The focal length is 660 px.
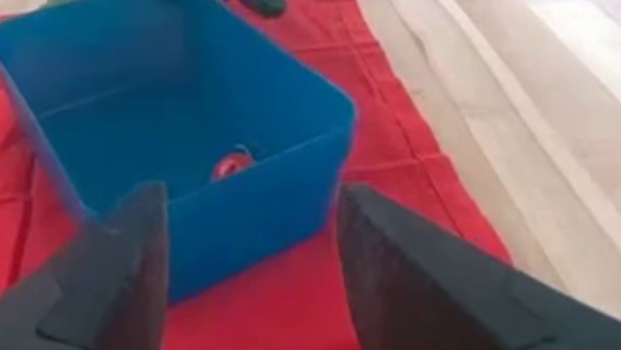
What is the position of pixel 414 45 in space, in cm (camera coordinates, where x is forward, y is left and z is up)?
(47.1, -7.0, 9.0)

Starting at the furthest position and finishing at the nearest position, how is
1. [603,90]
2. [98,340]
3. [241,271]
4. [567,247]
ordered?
1. [603,90]
2. [567,247]
3. [241,271]
4. [98,340]

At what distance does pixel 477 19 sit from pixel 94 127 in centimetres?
28.9

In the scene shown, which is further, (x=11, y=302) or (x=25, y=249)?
(x=25, y=249)

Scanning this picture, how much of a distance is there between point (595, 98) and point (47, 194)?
0.326 meters

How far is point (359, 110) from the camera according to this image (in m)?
0.408

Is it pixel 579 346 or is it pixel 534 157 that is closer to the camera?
pixel 579 346

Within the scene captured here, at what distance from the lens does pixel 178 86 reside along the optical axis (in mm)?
424

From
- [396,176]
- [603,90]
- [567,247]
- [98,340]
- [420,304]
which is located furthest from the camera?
[603,90]

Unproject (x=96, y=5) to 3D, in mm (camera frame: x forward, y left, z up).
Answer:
(376, 128, 102)

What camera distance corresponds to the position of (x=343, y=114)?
30.5 centimetres

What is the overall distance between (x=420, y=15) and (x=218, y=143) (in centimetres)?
20.9

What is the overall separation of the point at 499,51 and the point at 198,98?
207 millimetres

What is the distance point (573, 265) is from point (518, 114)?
0.116 meters

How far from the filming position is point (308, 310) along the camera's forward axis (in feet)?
0.962

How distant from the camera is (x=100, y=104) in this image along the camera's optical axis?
1.324 ft

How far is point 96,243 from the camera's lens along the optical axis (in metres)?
0.079

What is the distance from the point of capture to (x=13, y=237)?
1.034ft

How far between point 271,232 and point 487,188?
12.6 centimetres

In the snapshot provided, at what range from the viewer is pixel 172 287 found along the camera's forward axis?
11.04 inches

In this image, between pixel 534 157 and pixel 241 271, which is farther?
pixel 534 157

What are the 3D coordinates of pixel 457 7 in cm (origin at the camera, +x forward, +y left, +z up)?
(51.5, -10.8, 12.8)

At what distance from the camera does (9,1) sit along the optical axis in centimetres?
51.3
